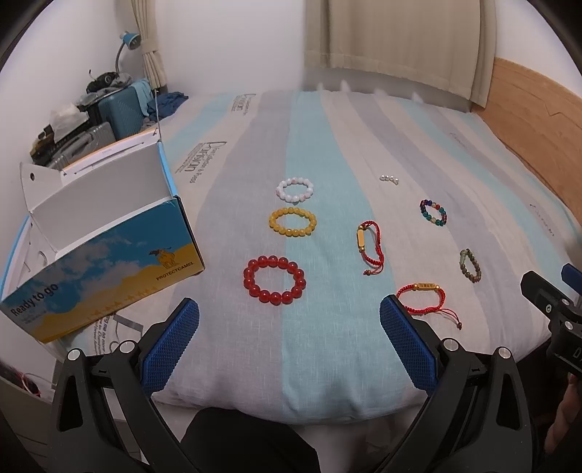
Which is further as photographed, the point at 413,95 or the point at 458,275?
the point at 413,95

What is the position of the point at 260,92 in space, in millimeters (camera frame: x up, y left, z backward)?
(789, 152, -1020)

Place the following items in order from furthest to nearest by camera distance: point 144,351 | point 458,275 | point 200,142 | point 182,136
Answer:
point 182,136 > point 200,142 > point 458,275 > point 144,351

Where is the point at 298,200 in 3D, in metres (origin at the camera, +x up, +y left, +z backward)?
(0.066, -0.016, -0.378)

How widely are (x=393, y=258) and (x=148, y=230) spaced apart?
1.017 ft

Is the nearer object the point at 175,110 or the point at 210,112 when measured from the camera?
the point at 210,112

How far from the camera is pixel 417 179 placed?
44.8 centimetres

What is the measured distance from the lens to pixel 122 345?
2.36 inches

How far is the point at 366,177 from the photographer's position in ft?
1.458

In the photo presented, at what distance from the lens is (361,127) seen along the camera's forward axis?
0.704 meters

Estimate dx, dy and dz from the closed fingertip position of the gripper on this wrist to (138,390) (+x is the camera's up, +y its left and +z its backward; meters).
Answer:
(-0.009, 0.043, 0.088)

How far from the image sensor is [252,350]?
0.709 feet

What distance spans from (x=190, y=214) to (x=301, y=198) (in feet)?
0.643

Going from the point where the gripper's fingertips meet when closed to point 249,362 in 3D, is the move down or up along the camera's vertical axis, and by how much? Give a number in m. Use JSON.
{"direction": "down", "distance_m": 0.095}

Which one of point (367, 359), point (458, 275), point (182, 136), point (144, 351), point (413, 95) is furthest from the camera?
point (413, 95)

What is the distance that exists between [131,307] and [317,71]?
1.338m

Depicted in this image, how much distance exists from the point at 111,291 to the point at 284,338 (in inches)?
8.69

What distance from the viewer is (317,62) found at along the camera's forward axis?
33.25 inches

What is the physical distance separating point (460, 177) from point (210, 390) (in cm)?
71.4

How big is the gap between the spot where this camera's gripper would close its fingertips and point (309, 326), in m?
0.123

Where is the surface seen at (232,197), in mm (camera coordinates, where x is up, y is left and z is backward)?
(75, 102, -392)

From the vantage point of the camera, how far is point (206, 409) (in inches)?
7.57

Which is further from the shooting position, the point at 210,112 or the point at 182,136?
the point at 210,112

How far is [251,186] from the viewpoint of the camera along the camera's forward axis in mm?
420

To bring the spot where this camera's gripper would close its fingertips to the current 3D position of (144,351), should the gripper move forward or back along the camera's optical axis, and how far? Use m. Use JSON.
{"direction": "back", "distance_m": 0.069}

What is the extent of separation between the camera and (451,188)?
428 millimetres

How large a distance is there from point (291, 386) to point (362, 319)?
0.358 ft
